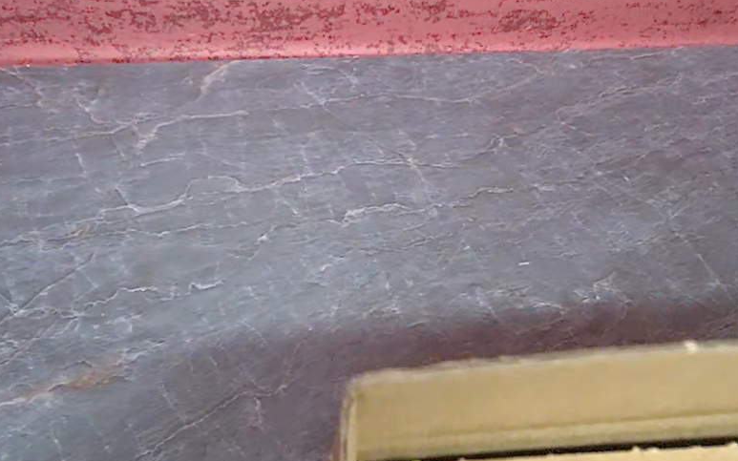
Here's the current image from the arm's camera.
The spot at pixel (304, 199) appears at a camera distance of thirty-eight centimetres.
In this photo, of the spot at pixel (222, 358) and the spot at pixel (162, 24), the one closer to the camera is the spot at pixel (222, 358).
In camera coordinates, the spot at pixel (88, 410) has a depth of twenty-seven centimetres.
